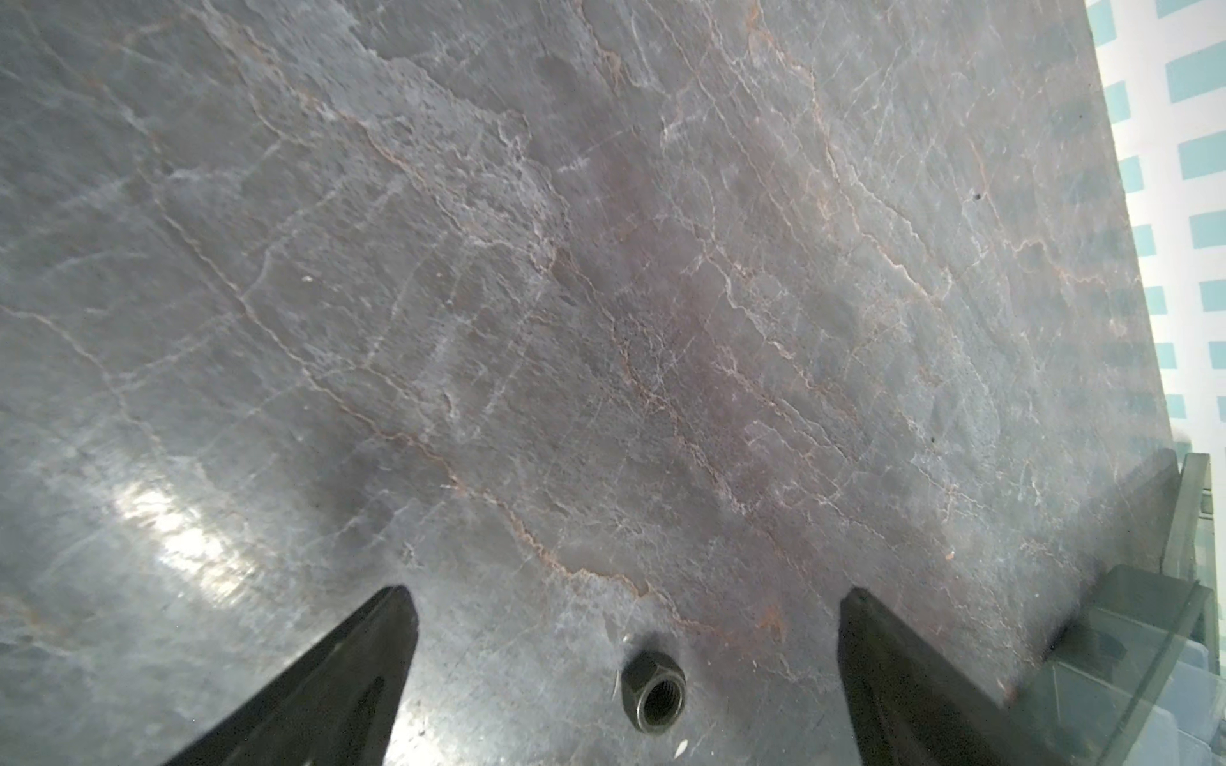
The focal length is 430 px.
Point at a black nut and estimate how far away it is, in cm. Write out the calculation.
Pixel: (653, 679)
Opposite edges: (622, 692), (685, 692)
Span in the image = 685 − 622 = 63 px
Real span ≈ 2.3 cm
Depth = focal length × real span / span in the image = 430 × 2.3 / 63 = 15.7 cm
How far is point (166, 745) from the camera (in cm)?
10.2
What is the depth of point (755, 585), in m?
0.183
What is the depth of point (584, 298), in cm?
14.6
